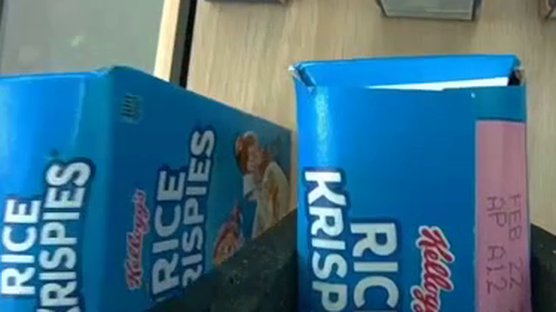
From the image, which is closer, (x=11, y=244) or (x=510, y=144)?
(x=510, y=144)

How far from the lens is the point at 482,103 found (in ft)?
0.222

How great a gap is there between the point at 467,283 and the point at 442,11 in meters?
0.143

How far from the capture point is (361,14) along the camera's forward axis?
209 mm

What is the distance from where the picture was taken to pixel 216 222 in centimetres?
15.0

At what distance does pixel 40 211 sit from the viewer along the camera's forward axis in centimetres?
10.2

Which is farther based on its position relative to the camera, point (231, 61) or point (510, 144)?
point (231, 61)

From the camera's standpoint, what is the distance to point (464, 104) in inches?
2.68

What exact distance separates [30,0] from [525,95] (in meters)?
1.560

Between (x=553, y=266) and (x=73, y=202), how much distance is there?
8.9cm

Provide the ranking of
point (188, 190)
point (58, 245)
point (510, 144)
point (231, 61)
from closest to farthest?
point (510, 144), point (58, 245), point (188, 190), point (231, 61)

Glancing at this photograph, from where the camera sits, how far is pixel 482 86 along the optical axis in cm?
6.8

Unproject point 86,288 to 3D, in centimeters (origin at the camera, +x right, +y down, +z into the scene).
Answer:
(-3.7, 2.6, 10.2)

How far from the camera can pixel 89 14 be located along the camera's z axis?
1335 mm

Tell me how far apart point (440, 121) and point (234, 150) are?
0.099m

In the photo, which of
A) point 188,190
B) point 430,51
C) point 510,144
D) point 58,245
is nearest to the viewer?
point 510,144

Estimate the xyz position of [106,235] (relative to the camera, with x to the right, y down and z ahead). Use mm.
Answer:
(-34, 16, 105)

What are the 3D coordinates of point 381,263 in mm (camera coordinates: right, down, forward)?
(16, 16, 71)

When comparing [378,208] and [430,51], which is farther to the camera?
[430,51]

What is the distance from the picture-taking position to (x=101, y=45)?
1317mm

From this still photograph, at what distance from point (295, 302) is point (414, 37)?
15.2 cm

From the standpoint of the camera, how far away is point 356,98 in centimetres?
7.3

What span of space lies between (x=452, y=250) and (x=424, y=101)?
0.023 m
